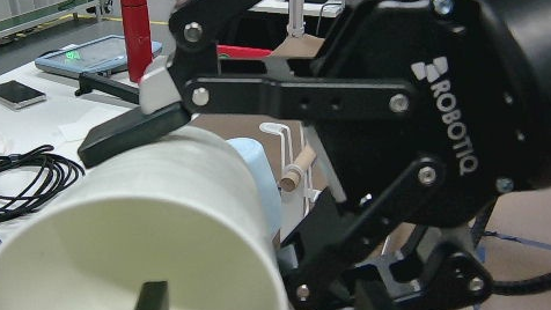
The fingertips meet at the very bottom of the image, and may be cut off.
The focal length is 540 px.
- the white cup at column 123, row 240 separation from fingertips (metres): 0.050
